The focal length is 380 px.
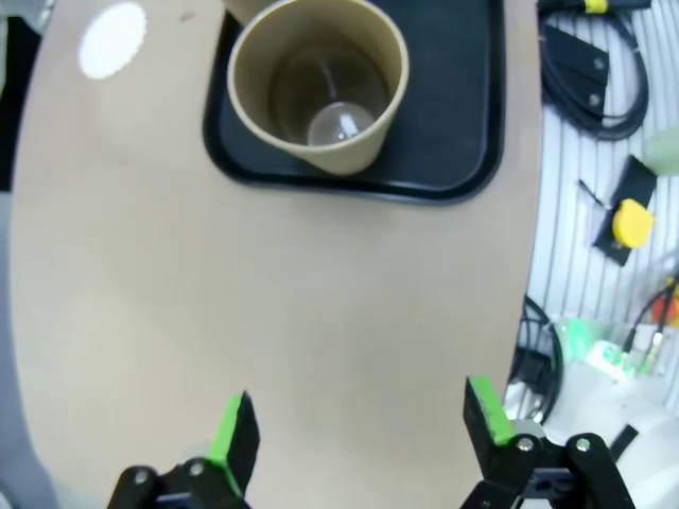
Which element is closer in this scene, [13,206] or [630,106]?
[13,206]

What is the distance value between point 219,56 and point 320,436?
1.226 ft

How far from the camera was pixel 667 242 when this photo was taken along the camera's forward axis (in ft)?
1.40

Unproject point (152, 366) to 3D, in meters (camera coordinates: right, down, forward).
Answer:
(-0.193, 0.109, 0.360)

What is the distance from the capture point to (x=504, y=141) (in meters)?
0.30

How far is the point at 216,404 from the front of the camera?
14.06 inches

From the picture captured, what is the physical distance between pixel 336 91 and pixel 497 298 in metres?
0.22

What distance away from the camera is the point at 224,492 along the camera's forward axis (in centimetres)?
8.0

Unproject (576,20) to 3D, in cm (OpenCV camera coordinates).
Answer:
(35.2, -35.6, 41.3)

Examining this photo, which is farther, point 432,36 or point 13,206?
point 13,206

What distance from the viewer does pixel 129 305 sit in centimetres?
35.6

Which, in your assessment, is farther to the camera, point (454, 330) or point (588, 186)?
point (588, 186)

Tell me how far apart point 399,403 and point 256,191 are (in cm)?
23.3

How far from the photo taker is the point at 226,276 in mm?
344

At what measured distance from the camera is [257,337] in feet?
1.14

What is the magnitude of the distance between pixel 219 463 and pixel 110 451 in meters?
0.42

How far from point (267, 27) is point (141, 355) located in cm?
33.5

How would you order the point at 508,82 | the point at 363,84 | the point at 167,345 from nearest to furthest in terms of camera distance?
the point at 363,84 → the point at 508,82 → the point at 167,345

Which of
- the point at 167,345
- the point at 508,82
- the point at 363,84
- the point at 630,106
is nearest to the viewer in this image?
the point at 363,84

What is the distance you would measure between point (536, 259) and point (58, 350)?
0.61m

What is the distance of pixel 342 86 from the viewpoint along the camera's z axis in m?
0.28

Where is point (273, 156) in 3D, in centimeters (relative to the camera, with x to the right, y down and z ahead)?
(-5.7, -9.2, 32.7)

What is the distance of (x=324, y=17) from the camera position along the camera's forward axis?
7.11 inches
